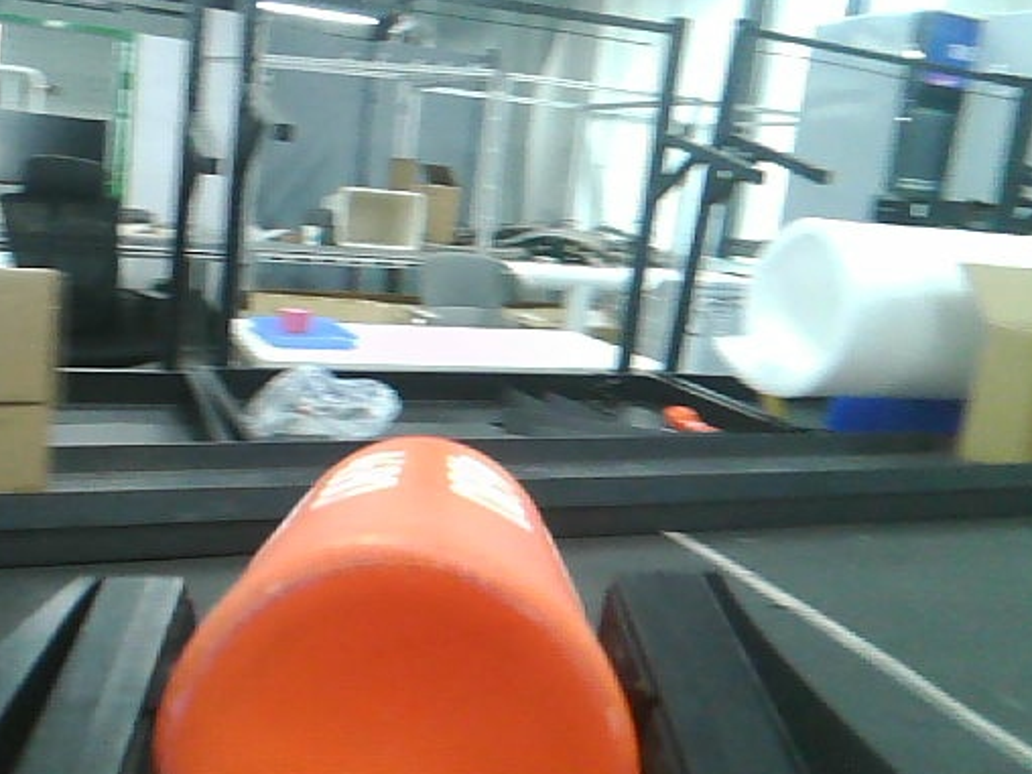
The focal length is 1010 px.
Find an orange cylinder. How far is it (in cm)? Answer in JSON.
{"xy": [401, 703], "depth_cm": 10.5}
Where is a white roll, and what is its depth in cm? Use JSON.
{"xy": [862, 307], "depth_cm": 163.1}
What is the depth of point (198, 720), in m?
0.101
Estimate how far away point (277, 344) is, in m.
2.285
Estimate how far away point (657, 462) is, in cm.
142.5
